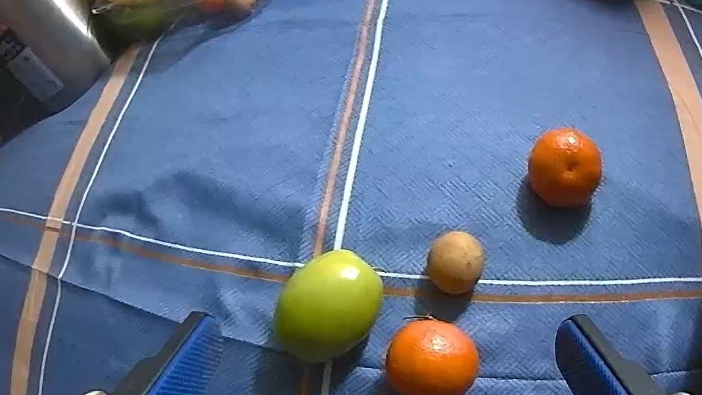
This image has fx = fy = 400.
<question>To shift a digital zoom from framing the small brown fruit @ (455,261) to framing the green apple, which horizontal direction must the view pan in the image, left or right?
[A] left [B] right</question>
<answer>A</answer>
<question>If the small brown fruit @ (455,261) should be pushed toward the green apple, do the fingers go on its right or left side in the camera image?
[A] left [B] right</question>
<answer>B</answer>
